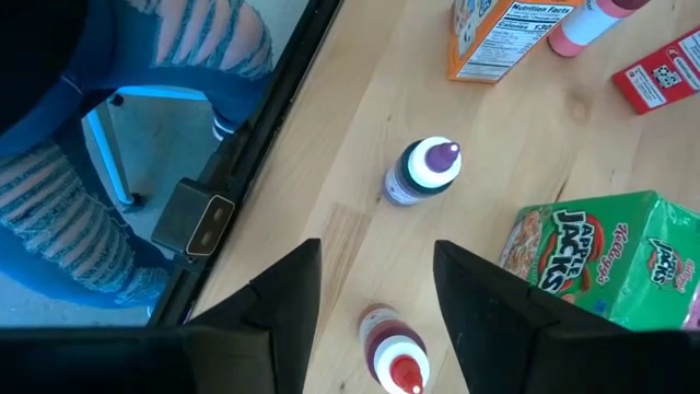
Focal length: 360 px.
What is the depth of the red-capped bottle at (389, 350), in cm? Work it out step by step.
True span ≈ 3.3 cm
Endpoints: (365, 358), (423, 341)
Span in the image = √((423 - 365)² + (358 - 341)²) = 60 px
Distance from the camera = focal length × true span / span in the image = 360 × 3.3 / 60 = 19.8 cm
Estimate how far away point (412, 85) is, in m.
0.30
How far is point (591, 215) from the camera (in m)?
0.21
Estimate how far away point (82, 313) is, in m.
1.00
